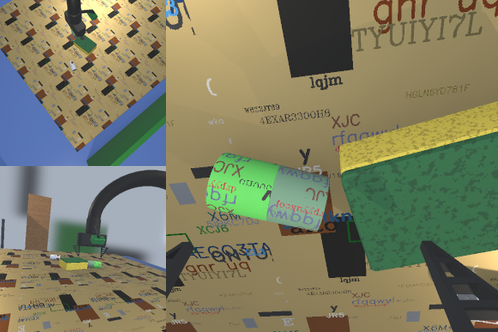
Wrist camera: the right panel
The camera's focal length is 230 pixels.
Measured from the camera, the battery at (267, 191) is 4.6 inches away.
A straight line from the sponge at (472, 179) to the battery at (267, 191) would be 3.8 inches long.
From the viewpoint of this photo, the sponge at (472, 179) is 4.1 inches away.
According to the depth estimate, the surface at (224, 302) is 8.5 inches from the camera.
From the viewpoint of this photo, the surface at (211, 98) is 4.9 inches away.
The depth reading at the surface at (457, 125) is 4.5 inches.
